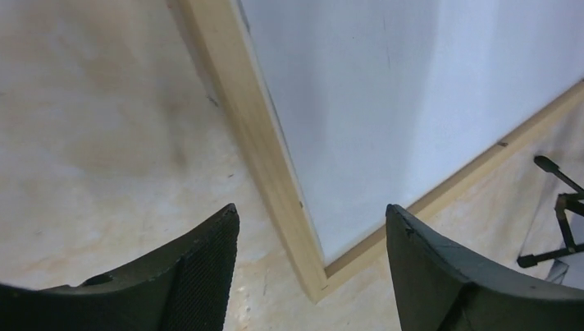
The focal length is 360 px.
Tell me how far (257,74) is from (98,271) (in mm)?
118

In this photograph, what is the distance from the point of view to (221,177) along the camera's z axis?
0.181 metres

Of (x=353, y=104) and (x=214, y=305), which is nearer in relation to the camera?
(x=214, y=305)

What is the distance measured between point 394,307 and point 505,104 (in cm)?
20.6

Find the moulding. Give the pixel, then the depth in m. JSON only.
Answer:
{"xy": [246, 126], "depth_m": 0.169}

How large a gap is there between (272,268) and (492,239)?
0.284 meters

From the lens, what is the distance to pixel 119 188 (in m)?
0.158

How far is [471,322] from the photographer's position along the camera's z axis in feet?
0.221

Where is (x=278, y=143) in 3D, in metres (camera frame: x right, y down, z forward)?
(-0.006, -0.011, 0.179)

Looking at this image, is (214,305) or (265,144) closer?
(214,305)

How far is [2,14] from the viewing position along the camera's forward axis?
118mm

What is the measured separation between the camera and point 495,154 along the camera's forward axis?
0.977 feet

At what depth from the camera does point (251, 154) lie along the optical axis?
0.178m

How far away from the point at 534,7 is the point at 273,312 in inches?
11.61

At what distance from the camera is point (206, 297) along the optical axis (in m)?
0.104

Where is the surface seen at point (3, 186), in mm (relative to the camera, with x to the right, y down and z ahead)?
(-107, 8, 137)

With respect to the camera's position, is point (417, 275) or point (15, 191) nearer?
point (417, 275)

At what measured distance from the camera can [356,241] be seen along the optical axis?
256mm
